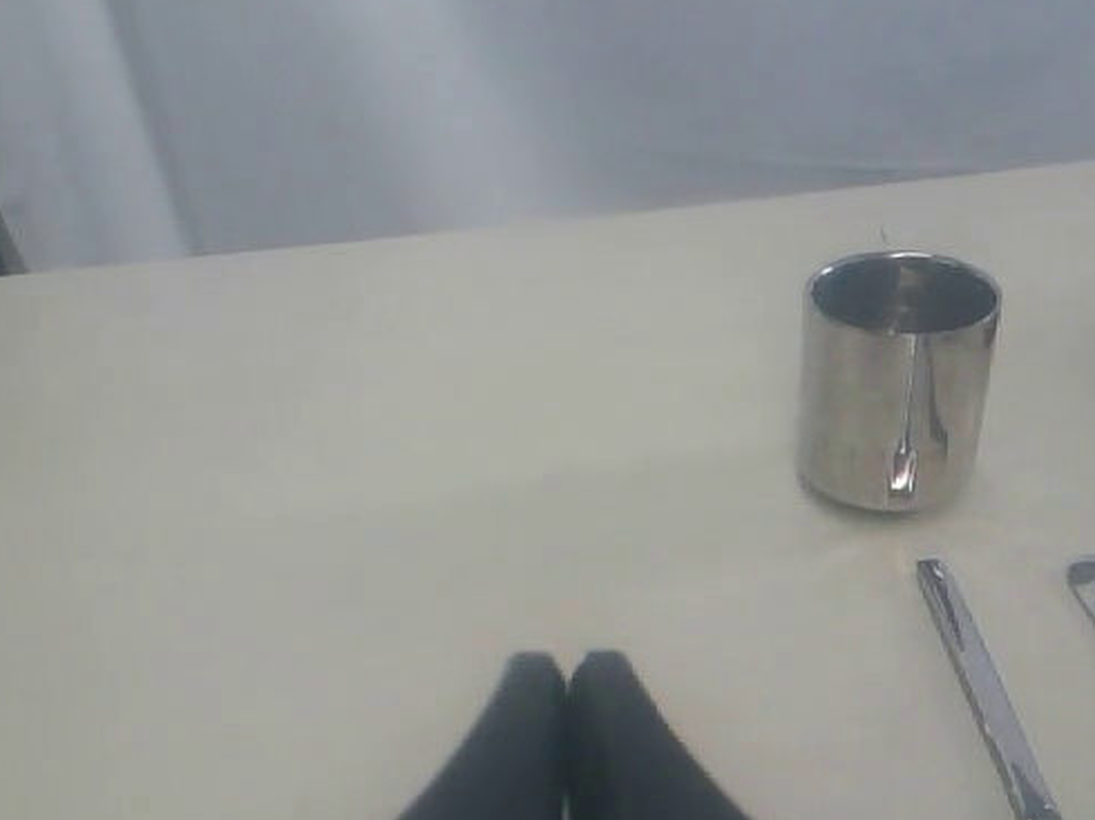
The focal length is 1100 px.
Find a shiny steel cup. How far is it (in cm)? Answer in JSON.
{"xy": [928, 363], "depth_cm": 37.4}
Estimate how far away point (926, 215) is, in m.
0.663
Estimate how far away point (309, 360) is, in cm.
55.7
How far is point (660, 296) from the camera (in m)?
0.597
